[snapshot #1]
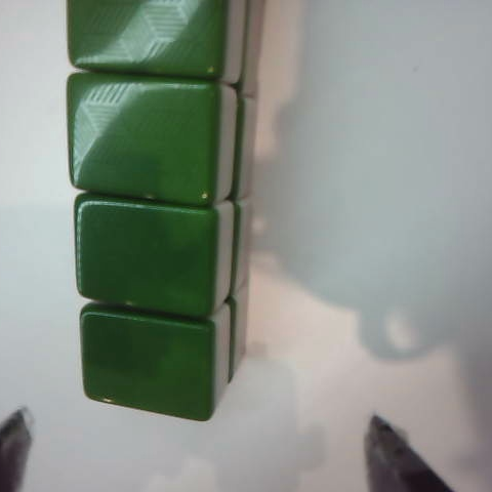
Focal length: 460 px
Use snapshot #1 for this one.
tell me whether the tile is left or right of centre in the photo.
left
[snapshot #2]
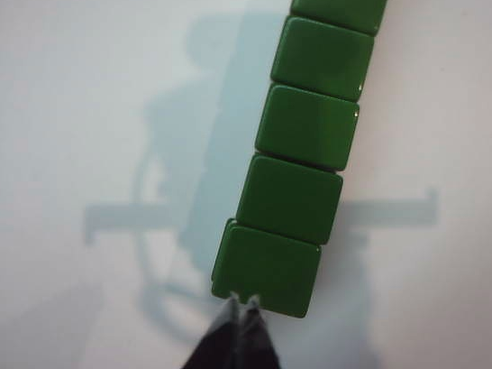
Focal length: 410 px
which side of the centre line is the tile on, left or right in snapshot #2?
right
